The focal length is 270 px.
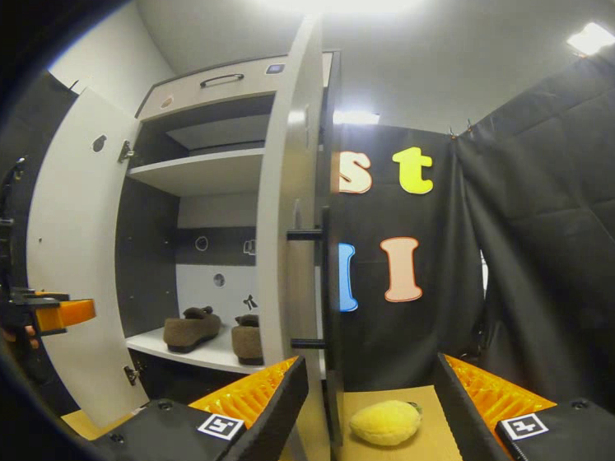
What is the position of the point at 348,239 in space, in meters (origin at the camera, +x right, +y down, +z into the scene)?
(0.177, 0.046, 1.119)

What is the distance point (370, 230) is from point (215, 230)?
0.663 meters

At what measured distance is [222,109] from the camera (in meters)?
0.566

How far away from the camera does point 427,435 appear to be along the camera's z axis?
0.412m

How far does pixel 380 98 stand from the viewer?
4.359 ft

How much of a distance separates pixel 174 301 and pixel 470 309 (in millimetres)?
1150

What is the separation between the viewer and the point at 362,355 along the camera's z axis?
3.274ft

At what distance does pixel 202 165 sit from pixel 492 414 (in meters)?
0.637

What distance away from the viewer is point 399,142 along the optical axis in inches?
48.57

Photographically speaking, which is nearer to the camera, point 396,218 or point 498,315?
point 498,315

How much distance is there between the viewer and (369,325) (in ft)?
3.368

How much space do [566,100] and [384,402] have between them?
124.6cm

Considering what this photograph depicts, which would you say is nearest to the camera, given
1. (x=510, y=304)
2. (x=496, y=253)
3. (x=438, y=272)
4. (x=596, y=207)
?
(x=596, y=207)

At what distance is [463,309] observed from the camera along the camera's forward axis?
36.99 inches

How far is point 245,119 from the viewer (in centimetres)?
62.7

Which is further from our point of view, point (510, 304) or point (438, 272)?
point (438, 272)

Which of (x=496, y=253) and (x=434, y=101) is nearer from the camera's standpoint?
(x=496, y=253)

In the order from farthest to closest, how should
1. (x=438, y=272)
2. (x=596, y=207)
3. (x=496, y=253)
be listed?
(x=438, y=272) > (x=496, y=253) > (x=596, y=207)

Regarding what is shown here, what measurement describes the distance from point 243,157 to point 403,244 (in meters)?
0.838

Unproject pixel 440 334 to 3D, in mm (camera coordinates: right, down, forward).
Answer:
(571, 531, 972)

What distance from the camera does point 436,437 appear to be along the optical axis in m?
0.392

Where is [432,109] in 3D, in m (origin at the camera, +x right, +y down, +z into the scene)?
(0.658, -0.811, 1.226)

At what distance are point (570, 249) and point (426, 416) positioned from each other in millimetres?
730
